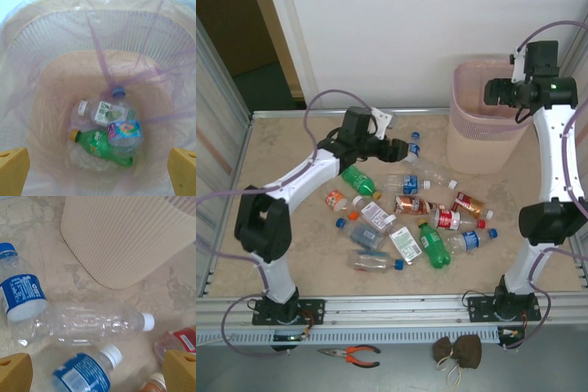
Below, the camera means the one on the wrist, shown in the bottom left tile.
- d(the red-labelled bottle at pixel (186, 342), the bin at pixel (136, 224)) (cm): 19.5
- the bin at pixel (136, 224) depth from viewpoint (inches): 9.3
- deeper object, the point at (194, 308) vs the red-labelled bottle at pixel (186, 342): point at (194, 308)
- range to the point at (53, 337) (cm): 25.3
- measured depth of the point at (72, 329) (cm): 25.2
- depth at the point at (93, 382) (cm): 22.4
